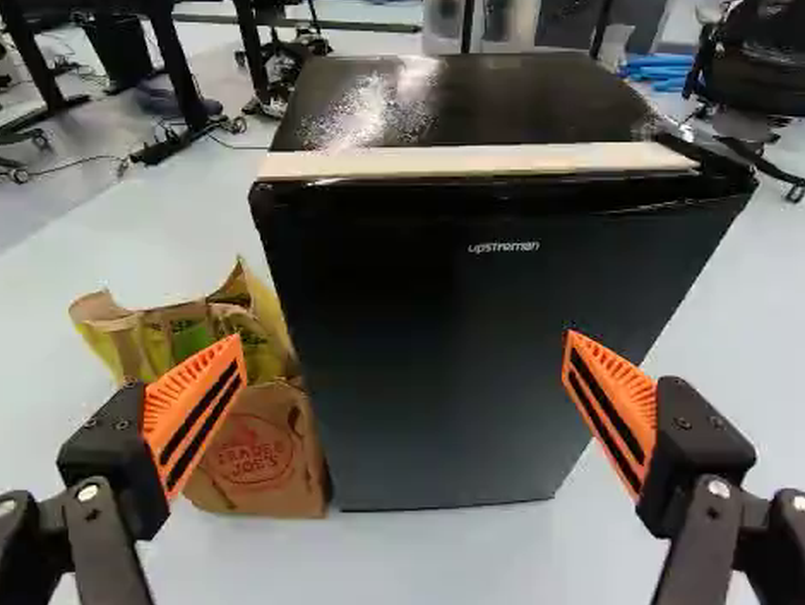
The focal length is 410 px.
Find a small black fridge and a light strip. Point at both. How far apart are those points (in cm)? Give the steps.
Small black fridge: at (468, 324), depth ~ 46.5 cm
Light strip: at (485, 158), depth ~ 39.5 cm
Gap in the image plane ~ 17.2 cm
Depth gap = 46.5 - 39.5 = 7.0 cm
Total distance = sqrt(gap in the image plane**2 + depth gap**2) = sqrt(17.2**2 + 7.0**2) = 18.6 cm
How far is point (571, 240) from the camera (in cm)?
39.2
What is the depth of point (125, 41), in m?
2.727
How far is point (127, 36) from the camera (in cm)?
272.1
